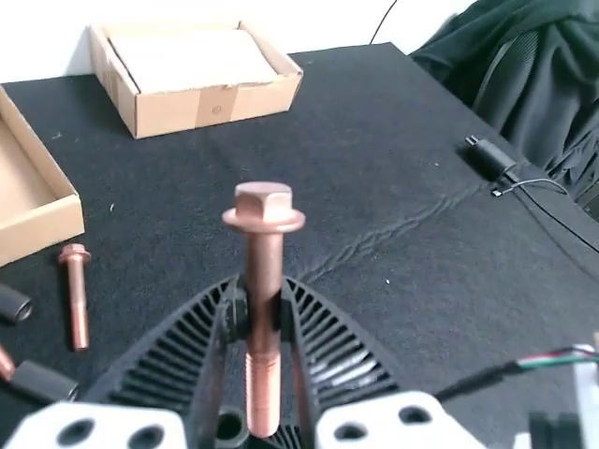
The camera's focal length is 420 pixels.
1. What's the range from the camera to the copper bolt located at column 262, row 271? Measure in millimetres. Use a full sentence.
The distance from the camera to the copper bolt located at column 262, row 271 is 118 mm.
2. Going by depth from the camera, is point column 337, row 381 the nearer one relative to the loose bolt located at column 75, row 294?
yes
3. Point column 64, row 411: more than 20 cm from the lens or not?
no
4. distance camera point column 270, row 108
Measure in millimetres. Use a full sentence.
The camera sees point column 270, row 108 at a depth of 431 mm.
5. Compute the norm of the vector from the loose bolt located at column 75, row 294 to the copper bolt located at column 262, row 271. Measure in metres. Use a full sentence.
The loose bolt located at column 75, row 294 and the copper bolt located at column 262, row 271 are 0.198 m apart.
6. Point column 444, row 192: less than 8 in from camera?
no
